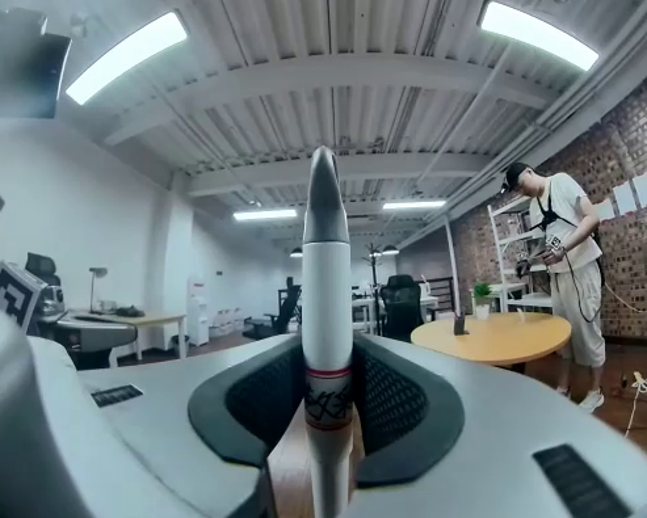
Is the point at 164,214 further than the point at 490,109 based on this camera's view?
Yes

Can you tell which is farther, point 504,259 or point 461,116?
point 504,259

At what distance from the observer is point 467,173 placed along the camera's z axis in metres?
4.382

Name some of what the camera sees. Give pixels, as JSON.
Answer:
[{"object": "white broom handle", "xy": [322, 277]}]

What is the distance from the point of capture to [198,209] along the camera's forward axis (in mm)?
5834

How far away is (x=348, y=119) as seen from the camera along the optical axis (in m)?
3.336

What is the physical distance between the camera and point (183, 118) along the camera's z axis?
233.0 centimetres

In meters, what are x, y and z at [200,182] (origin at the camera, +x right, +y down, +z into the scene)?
(-3.561, -2.077, 4.901)

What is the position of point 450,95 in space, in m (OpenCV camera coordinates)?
(2.374, -2.943, 2.508)

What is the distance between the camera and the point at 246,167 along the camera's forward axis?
4.743 metres

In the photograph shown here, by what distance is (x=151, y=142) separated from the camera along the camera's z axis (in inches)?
130.16

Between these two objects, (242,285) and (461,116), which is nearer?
(461,116)

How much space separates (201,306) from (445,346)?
6463 mm

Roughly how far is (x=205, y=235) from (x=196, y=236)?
481 millimetres

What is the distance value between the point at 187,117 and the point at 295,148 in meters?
2.469

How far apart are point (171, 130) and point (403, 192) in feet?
23.829

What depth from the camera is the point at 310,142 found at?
398.6cm

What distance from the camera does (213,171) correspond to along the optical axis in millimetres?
4861
